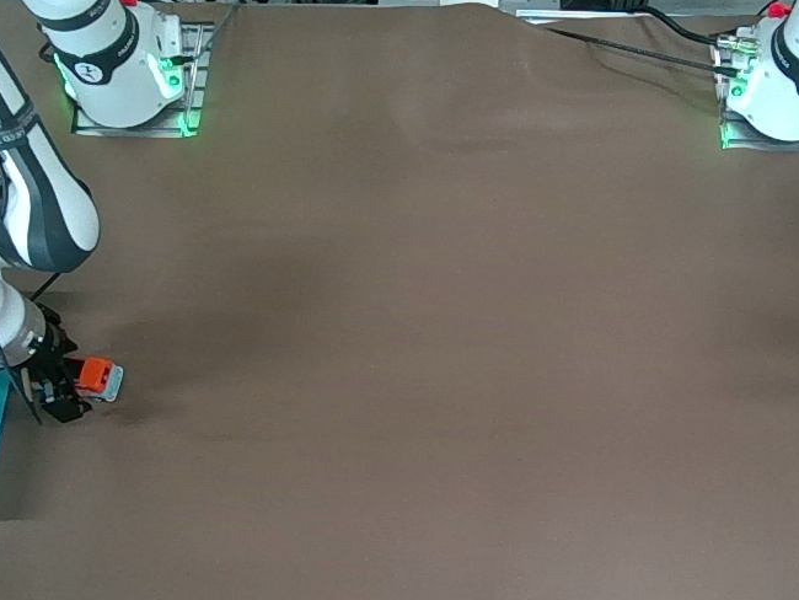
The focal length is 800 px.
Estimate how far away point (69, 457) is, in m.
1.084
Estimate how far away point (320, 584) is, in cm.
102.9
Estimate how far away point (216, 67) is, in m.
1.294
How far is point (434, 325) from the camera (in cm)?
114.8
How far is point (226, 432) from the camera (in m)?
1.097
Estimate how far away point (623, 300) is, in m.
1.159
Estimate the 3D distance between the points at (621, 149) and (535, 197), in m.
0.159
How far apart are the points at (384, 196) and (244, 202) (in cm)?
21.2
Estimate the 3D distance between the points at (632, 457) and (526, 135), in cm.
52.9
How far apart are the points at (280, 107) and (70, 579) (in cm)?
76.6
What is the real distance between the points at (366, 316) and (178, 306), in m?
0.272
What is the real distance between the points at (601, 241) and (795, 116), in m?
0.353
